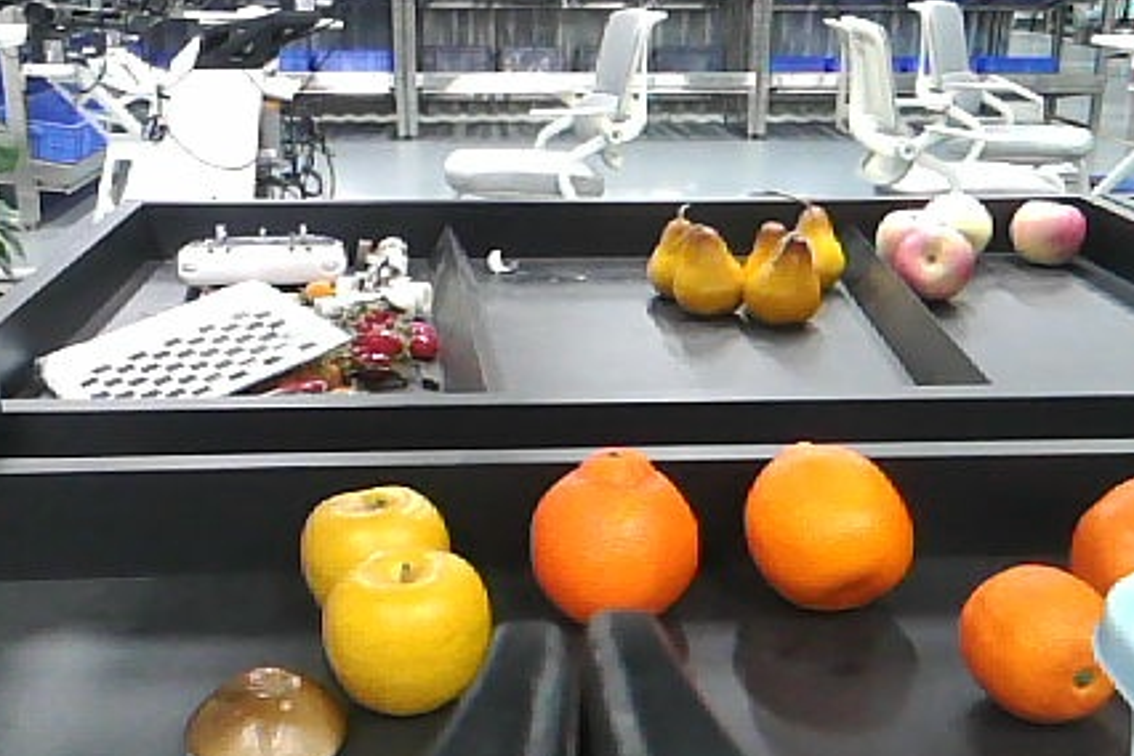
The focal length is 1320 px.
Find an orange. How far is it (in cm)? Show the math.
Location: (826, 515)
Edges: (746, 525), (911, 525)
Span in pixels = 911 - 746 = 165 px
Actual span ≈ 9.0 cm
Distance from the camera = focal length * actual span / span in pixels = 1320 * 9.0 / 165 = 72.0 cm
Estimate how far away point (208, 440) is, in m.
0.876
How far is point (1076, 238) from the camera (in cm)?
152.7
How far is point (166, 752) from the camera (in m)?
0.613
